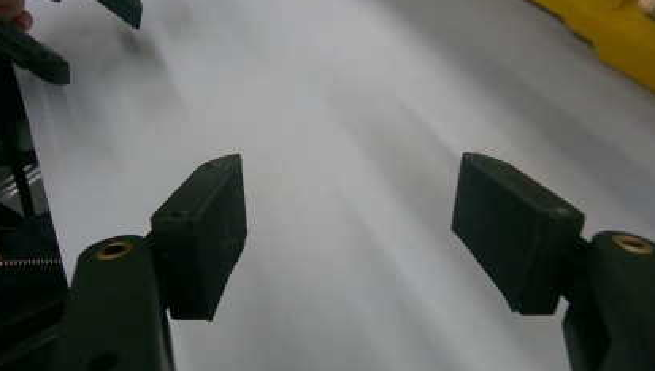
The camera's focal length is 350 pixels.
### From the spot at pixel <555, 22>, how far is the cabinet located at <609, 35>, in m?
0.041 m.

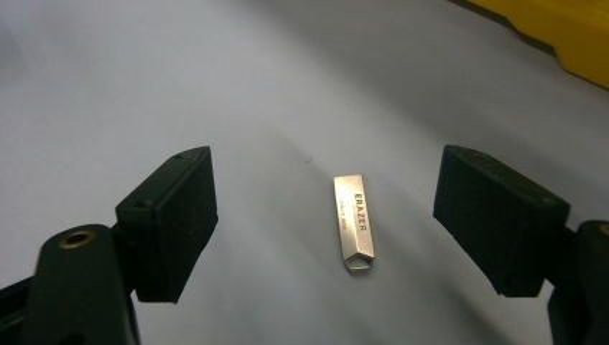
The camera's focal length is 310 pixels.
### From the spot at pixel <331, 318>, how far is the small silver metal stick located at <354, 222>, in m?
0.036 m.

